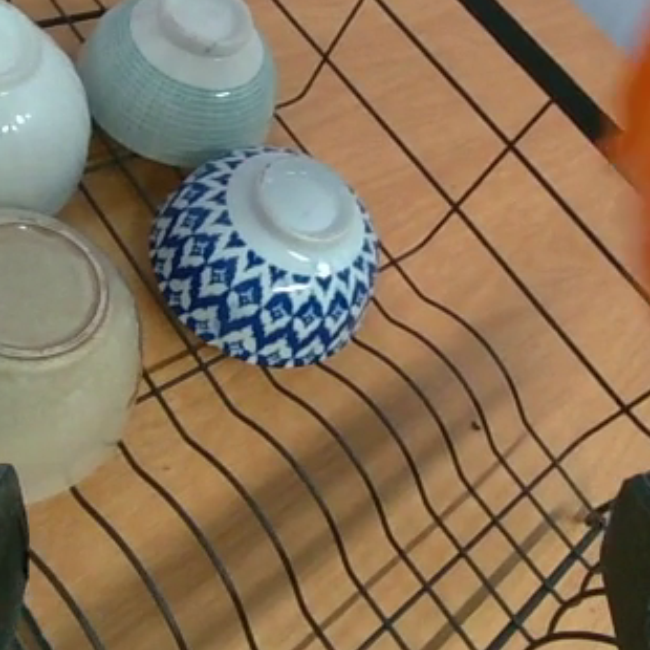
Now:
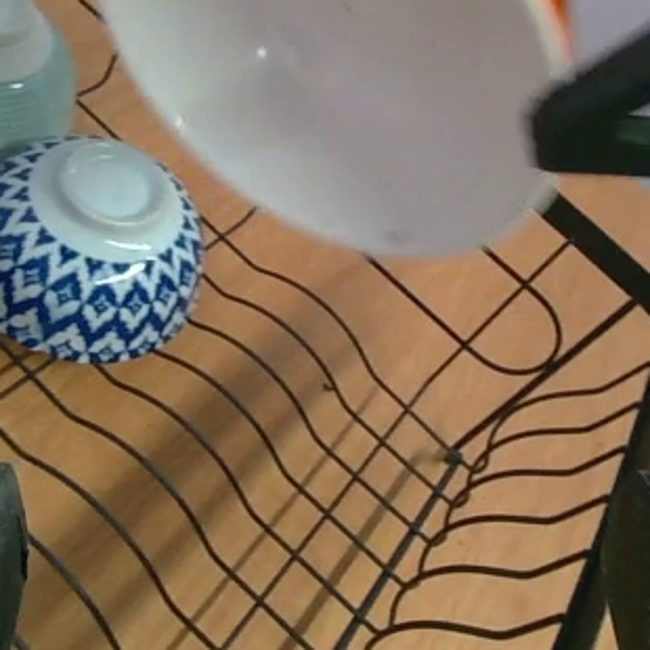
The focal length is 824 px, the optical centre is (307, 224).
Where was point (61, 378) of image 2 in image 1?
[229, 373]
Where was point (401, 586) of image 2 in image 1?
[529, 641]
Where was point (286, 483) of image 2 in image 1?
[425, 512]
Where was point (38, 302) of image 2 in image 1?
[221, 301]
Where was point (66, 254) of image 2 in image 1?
[252, 260]
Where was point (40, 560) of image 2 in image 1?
[192, 540]
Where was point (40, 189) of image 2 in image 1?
[238, 196]
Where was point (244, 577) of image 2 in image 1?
[374, 597]
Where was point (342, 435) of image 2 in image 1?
[486, 475]
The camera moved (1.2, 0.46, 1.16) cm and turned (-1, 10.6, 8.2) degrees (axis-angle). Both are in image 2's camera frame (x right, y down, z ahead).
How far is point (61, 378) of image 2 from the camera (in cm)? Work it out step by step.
In image 1: (229, 373)
Lens distortion: small
Without the rotation = (229, 373) rotated by (1, -10.6, -8.2) degrees = (94, 384)
Disparity in x = 94 − 61 = 33 px
Pixels from centre = 94 − 307 = -213 px
Depth = (focal length × move right − pixels from centre × move ahead) ÷ disparity = (824 × 1.2 − (-213) × 1.16) ÷ 33 = (988.8 − (-247.08)) ÷ 33 = 1235.88 ÷ 33 = 37.5 cm
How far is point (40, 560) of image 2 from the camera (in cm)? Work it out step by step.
In image 1: (192, 540)
Lens distortion: small
Without the rotation = (192, 540) rotated by (1, -10.6, -8.2) degrees = (80, 560)
Disparity in x = 80 − 40 = 40 px
Pixels from centre = 80 − 307 = -227 px
Depth = (focal length × move right − pixels from centre × move ahead) ÷ disparity = (824 × 1.2 − (-227) × 1.16) ÷ 40 = (988.8 − (-263.32)) ÷ 40 = 1252.12 ÷ 40 = 31.3 cm
